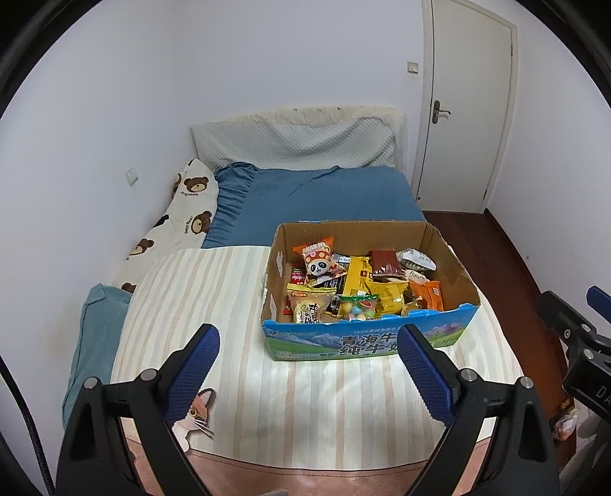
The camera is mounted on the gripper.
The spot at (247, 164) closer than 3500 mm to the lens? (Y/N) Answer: Y
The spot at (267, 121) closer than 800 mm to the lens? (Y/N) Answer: N
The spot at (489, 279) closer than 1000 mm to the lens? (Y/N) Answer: N
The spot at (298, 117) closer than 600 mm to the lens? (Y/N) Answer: N
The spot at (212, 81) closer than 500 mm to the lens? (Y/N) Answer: N
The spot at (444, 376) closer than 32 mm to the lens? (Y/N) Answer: N
